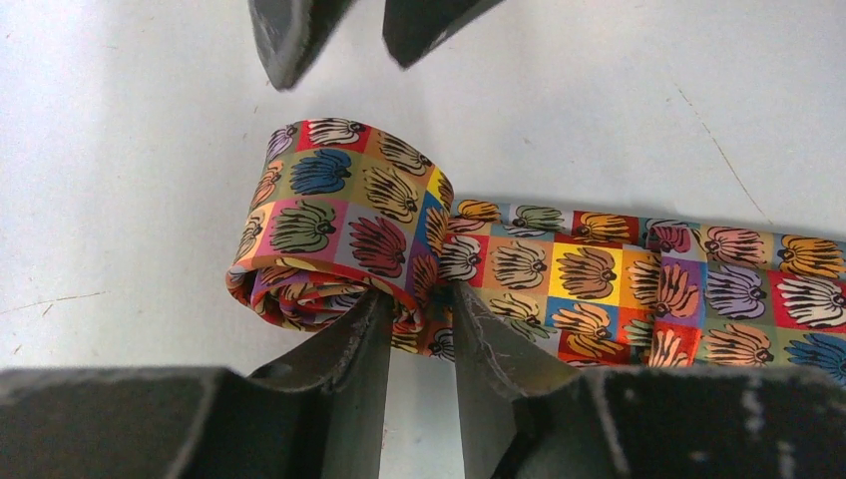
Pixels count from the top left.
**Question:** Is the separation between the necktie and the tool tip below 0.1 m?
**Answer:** yes

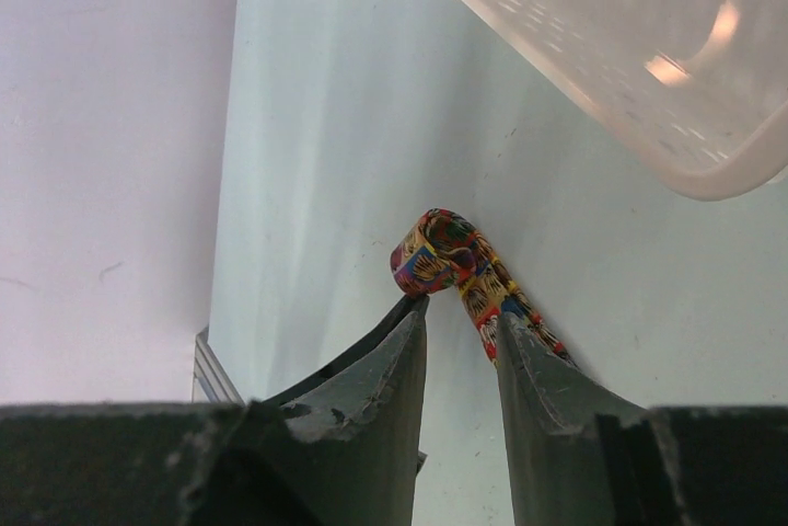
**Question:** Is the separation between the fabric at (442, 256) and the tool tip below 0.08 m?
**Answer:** no

